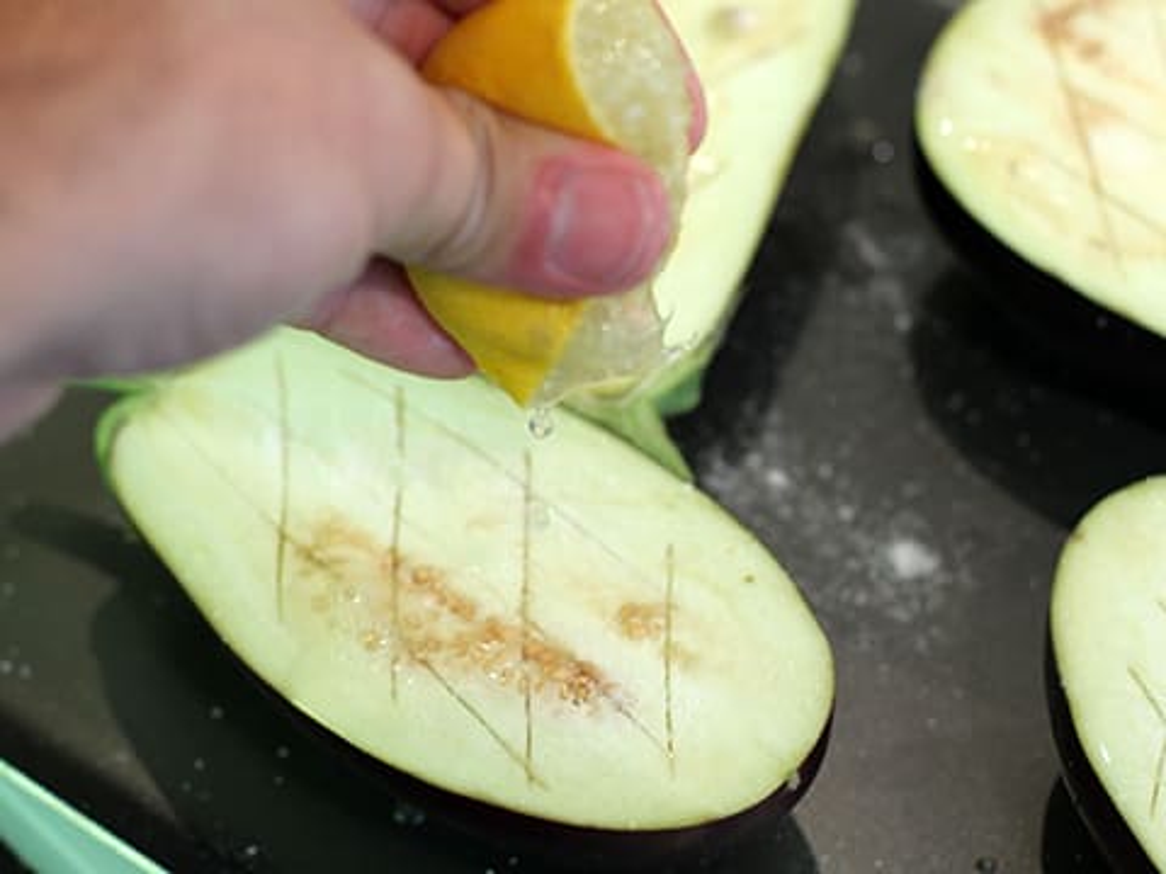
[INFO] camera range to the aubergine half at (477, 586): 444 mm
[INFO] the point at (695, 443) depth: 507 mm
[INFO] the aubergine half at (477, 586) distance from the point at (144, 270): 142 mm
[INFO] viewer distance to the point at (144, 270): 315 mm
